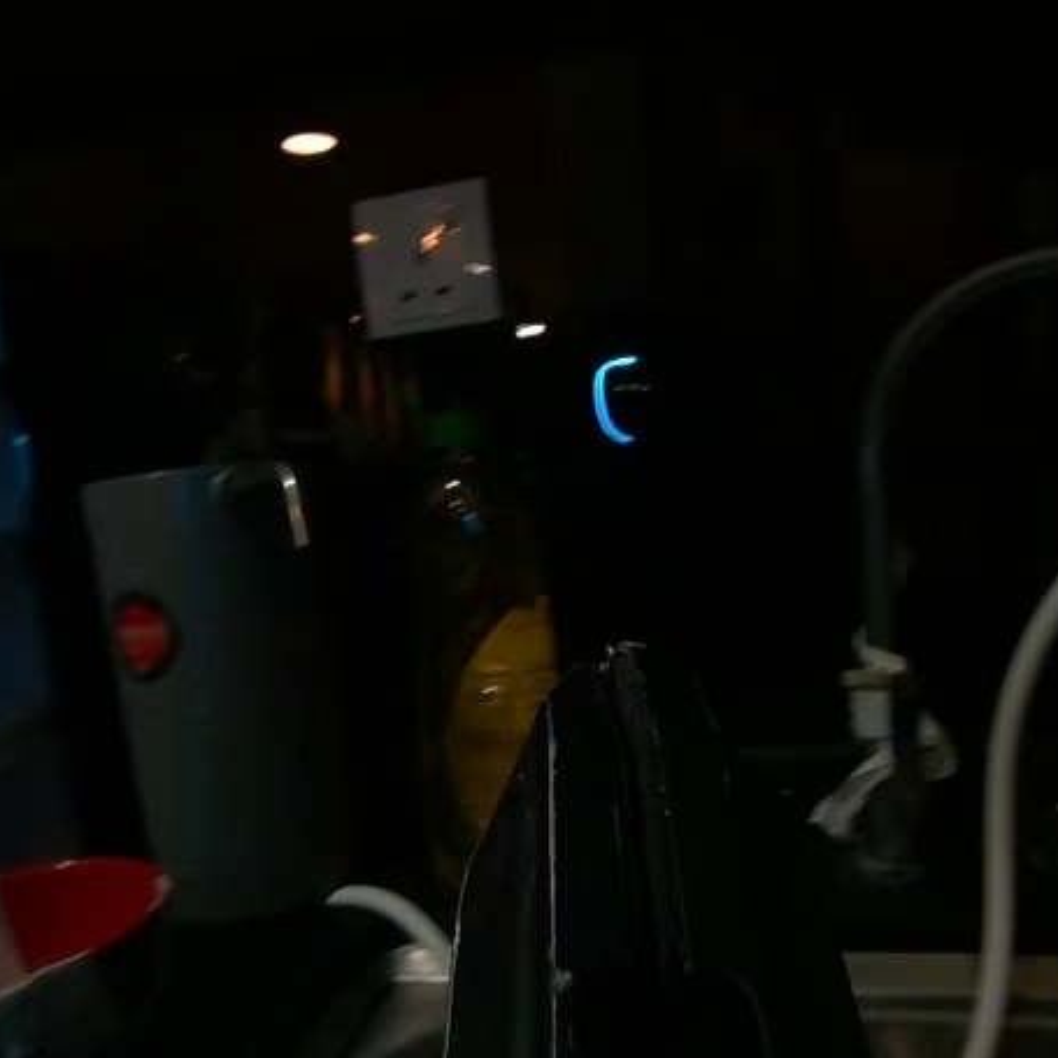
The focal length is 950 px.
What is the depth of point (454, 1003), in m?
0.067
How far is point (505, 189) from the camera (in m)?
0.540
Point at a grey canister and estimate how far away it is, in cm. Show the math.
Pixel: (201, 547)
Endpoints: (188, 469), (264, 913)
Size in the image = √((264 − 188)² + (913 − 469)²) = 450 px
Real size ≈ 23.4 cm
Distance = focal length × real size / size in the image = 950 × 23.4 / 450 = 49.4 cm
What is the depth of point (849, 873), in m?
0.479
